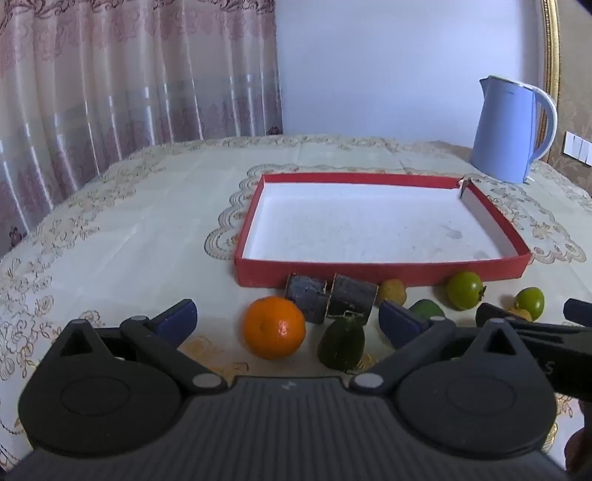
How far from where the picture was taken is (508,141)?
423 millimetres

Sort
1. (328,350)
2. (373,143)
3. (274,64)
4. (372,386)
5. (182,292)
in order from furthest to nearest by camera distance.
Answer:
(274,64) > (373,143) > (182,292) > (328,350) > (372,386)

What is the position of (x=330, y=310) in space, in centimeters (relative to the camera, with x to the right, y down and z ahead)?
(3.2, 5.7, 20.1)

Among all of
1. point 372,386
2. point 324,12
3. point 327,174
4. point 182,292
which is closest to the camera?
point 372,386

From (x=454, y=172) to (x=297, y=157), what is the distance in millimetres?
328

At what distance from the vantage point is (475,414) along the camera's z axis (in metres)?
0.04

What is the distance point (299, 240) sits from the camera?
302 millimetres

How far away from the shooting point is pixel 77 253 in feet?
0.96

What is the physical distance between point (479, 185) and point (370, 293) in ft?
1.34

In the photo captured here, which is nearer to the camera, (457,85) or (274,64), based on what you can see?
(457,85)

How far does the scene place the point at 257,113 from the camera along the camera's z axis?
1268 millimetres

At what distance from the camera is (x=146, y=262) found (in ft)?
0.91

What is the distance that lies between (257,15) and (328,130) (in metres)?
0.69

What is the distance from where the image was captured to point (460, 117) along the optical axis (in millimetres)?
942

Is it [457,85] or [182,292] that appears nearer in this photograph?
[182,292]

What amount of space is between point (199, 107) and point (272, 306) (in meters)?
0.97

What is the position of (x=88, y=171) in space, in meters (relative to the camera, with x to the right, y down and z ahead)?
(-0.591, -0.189, 0.646)

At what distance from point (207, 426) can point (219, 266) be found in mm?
236

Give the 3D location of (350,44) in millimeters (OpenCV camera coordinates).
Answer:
(277, -845, 990)

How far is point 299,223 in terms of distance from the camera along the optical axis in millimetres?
329

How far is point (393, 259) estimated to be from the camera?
10.64 inches

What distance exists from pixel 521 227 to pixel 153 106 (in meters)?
1.03

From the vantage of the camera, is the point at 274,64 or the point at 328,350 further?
the point at 274,64
